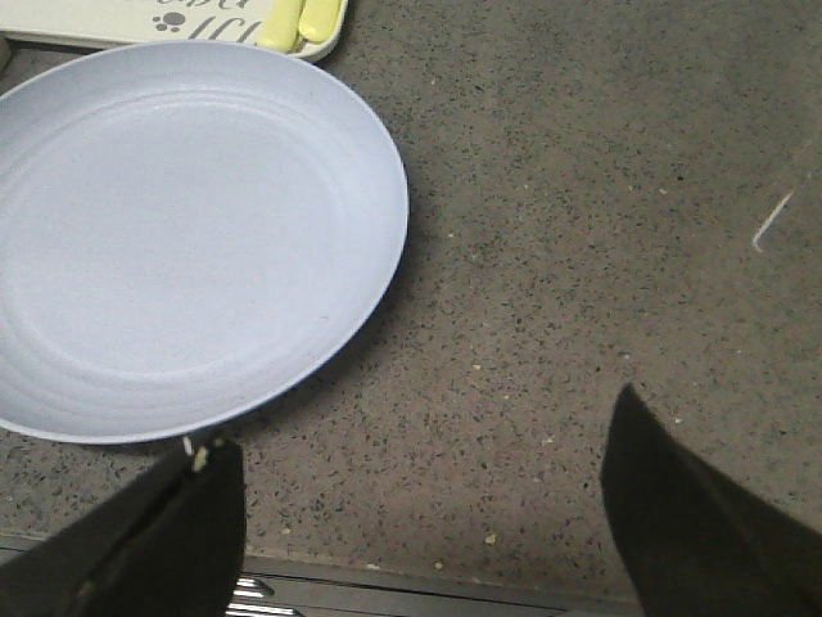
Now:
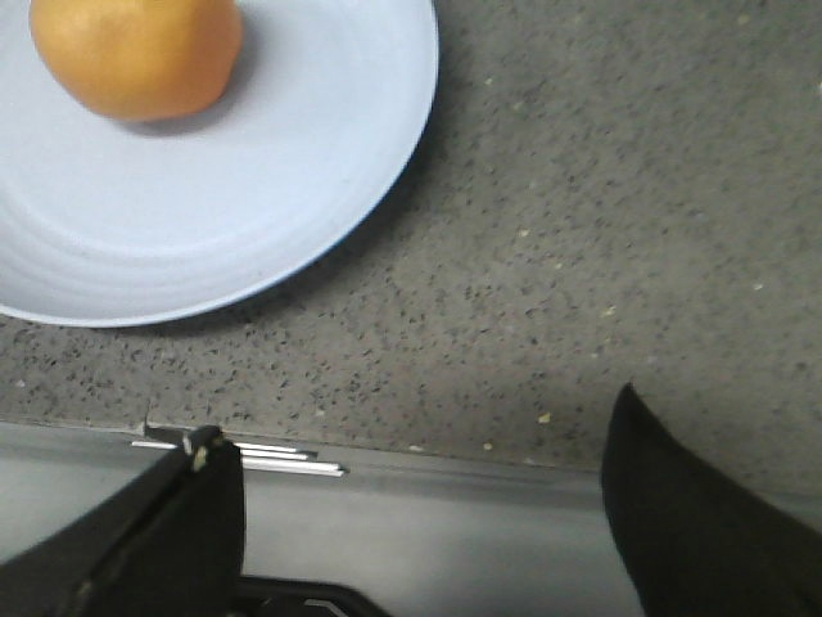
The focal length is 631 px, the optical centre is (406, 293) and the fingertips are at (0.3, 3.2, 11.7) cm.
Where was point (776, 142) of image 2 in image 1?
[691, 295]
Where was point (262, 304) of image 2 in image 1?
[241, 426]
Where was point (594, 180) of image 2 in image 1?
[537, 322]
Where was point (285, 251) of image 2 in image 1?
[266, 378]
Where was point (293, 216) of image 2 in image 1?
[275, 347]
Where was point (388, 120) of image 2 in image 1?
[364, 264]
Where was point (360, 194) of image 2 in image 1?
[336, 328]
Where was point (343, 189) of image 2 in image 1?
[321, 324]
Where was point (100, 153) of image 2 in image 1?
[107, 287]
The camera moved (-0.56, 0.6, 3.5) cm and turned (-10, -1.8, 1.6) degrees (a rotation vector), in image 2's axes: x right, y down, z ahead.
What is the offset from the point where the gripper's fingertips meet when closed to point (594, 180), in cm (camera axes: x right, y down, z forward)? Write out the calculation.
In image 1: (537, 322)
Lens distortion: small
With the camera's turn undone = (537, 322) rotated by (10, 1.8, -1.6) degrees = (558, 207)
Shift in x = 558 - 594 = -36 px
Pixels from centre = 558 - 406 = 152 px
Depth = (focal length * move right - pixels from centre * move ahead) / shift = (631 * (-0.56) - 152 * 3.5) / (-36) = (-353.36 - 532) / (-36) = -885.36 / (-36) = 24.6 cm
Right of the camera = (x - centre x) * depth / focal length = (594 - 406) * 24.6 / 631 = 7.3 cm
Down from the camera = (y - centre y) * depth / focal length = (180 - 293) * 24.6 / 631 = -4.4 cm
From the fingertips = (right, down, depth) - fingertips = (7.3, -4.4, 24.6) - (0.3, 3.2, 11.7) = (7.0, -7.6, 12.9) cm
If I closed now, would that point be between the fingertips? no
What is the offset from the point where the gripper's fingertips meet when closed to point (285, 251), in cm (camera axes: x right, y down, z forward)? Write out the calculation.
In image 1: (266, 378)
Lens distortion: small
With the camera's turn undone = (266, 378) rotated by (10, 1.8, -1.6) degrees = (289, 271)
Shift in y = 271 - 251 = 20 px
Pixels from centre = 271 - 293 = -22 px
Depth = (focal length * move down - pixels from centre * move ahead) / shift = (631 * 0.6 - (-22) * 3.5) / 20 = (378.6 - (-77)) / 20 = 455.6 / 20 = 22.8 cm
Right of the camera = (x - centre x) * depth / focal length = (285 - 406) * 22.8 / 631 = -4.4 cm
Down from the camera = (y - centre y) * depth / focal length = (251 - 293) * 22.8 / 631 = -1.5 cm
From the fingertips = (right, down, depth) - fingertips = (-4.4, -1.5, 22.8) - (0.3, 3.2, 11.7) = (-4.7, -4.7, 11.1) cm
If I closed now, would that point be between the fingertips? no
